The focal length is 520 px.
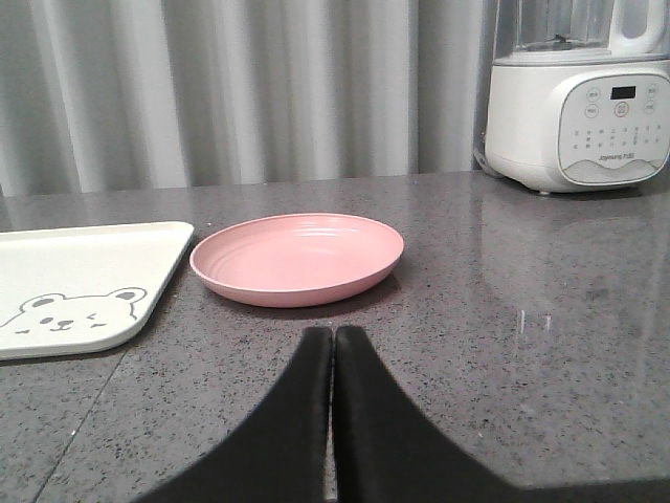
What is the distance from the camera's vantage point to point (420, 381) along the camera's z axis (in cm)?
32.5

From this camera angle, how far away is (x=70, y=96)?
0.788 m

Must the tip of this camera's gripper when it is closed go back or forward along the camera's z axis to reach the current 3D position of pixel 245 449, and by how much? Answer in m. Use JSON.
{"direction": "back", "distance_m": 0.050}

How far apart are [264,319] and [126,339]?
0.100m

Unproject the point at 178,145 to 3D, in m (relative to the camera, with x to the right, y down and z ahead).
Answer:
(-0.244, -0.143, 0.818)

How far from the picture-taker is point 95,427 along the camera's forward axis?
0.987ft

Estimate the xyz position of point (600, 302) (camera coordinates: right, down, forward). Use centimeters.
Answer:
(20.7, 5.1, 41.0)

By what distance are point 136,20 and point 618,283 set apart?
2.334ft

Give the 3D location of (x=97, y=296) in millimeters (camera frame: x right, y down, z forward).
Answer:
(-203, 51, 451)

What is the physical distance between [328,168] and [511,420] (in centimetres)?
60.8

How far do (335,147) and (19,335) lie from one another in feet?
1.801

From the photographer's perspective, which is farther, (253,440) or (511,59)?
(511,59)

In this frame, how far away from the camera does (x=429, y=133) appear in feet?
2.871

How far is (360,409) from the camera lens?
0.271 feet

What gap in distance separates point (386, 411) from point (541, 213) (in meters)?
0.594

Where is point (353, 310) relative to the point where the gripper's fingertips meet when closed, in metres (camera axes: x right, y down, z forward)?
(0.015, 0.029, 0.294)

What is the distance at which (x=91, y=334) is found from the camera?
39.1cm

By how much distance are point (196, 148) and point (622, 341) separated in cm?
67.4

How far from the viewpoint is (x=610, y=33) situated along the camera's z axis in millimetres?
654

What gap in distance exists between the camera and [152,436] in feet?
0.958

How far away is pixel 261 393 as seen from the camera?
321 millimetres

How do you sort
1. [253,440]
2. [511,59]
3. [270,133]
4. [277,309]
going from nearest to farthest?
[253,440] → [277,309] → [511,59] → [270,133]

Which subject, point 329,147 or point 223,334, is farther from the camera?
point 329,147

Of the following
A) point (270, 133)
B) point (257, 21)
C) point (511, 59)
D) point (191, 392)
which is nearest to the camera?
point (191, 392)

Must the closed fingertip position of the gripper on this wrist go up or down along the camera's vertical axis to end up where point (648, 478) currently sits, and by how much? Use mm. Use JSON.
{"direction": "down", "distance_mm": 84}

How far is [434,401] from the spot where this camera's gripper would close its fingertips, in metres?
0.207
